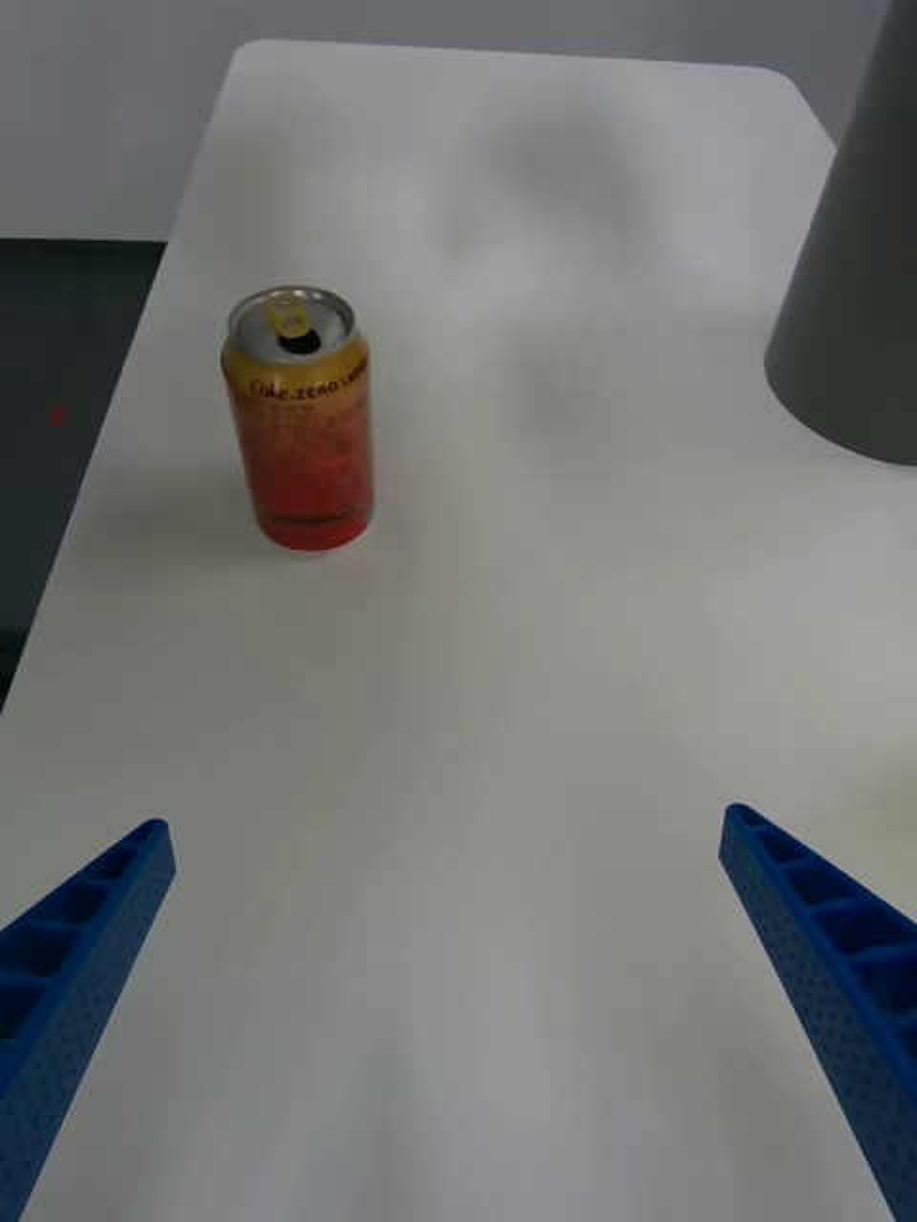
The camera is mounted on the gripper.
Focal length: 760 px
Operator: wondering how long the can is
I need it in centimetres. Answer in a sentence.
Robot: It measures roughly 12.7 centimeters.
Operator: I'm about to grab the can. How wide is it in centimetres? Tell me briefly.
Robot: Something like 6.0 centimeters.
